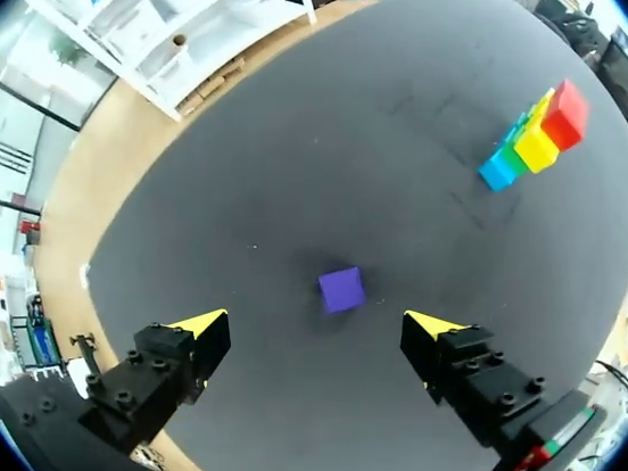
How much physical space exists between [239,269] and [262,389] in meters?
0.13

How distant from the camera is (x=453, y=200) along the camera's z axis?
20.0 centimetres

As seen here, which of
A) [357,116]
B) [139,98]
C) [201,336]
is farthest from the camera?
[139,98]

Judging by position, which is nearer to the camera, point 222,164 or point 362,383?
point 362,383

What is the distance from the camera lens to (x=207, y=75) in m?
1.10

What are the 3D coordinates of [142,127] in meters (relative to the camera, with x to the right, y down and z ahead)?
(-1.277, -0.785, 1.310)

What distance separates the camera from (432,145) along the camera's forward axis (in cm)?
21.0

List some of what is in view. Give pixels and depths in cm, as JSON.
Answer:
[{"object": "purple cube", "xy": [341, 289], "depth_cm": 17.9}]

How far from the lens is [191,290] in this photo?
235 mm

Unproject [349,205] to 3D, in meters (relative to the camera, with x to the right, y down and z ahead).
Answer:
(0.033, -0.028, 0.218)

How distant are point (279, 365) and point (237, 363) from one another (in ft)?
0.15

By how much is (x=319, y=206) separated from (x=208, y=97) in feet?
4.77

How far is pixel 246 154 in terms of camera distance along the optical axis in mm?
245

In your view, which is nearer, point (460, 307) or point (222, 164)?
point (460, 307)

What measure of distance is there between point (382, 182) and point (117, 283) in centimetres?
37.8

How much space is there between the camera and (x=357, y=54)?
0.24 m

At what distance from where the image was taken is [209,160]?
25.3cm

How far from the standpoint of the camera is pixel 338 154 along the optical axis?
22.6cm
